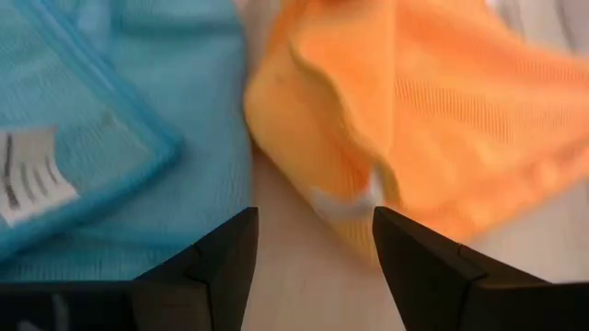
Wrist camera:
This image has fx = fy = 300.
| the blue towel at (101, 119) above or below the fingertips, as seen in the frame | Above |
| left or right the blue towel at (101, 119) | Left |
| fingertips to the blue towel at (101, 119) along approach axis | 2.8 cm |
